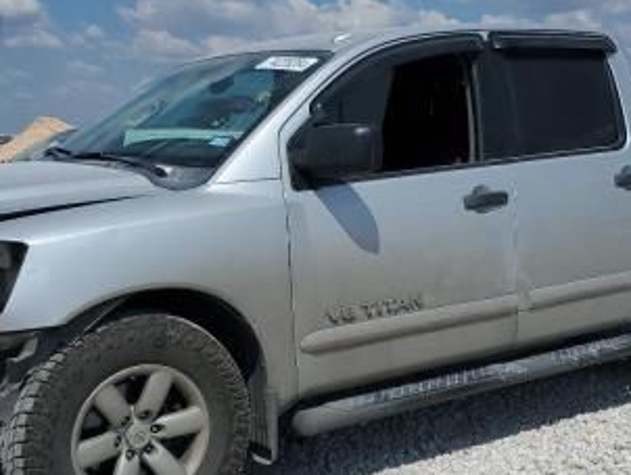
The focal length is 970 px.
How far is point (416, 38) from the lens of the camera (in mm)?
4345

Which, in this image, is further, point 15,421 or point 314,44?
point 314,44

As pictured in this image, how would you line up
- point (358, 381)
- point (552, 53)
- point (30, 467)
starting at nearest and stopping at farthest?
1. point (30, 467)
2. point (358, 381)
3. point (552, 53)

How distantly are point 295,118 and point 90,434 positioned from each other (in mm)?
1446

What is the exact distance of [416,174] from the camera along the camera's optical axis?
412 centimetres

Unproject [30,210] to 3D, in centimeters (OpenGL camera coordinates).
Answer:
(-100, 9, -341)

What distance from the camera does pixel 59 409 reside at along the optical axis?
10.6 feet

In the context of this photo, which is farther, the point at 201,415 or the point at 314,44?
the point at 314,44

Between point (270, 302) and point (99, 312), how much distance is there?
25.8 inches

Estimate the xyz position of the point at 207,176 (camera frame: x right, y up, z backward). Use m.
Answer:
(-0.41, 0.23, -3.73)

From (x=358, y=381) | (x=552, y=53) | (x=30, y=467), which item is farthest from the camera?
(x=552, y=53)

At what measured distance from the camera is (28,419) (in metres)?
3.20

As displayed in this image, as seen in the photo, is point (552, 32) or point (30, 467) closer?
point (30, 467)

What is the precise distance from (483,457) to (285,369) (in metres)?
1.23

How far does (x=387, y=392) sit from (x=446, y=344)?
361mm

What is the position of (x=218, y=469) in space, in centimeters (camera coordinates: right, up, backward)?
(-36, -86, -357)

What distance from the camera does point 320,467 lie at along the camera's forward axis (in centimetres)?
435

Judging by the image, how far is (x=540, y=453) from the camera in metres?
4.49

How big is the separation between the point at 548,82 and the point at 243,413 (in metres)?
2.28

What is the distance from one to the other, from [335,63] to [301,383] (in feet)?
4.36

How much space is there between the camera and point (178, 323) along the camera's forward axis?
3.48 meters

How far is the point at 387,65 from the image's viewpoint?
425cm

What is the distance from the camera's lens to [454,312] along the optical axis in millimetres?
4176
